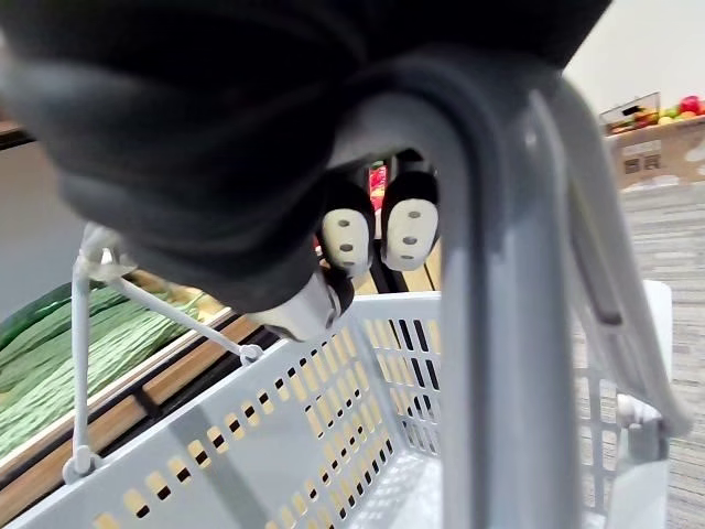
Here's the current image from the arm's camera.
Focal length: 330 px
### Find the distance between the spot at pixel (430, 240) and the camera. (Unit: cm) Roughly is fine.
10 cm.

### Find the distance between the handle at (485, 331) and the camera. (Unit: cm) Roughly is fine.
5 cm.

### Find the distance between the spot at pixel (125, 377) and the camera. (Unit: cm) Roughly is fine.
48 cm.

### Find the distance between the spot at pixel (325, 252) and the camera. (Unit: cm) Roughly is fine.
10 cm.

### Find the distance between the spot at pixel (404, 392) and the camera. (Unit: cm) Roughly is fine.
35 cm.

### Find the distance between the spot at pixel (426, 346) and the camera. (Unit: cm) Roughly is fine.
32 cm.

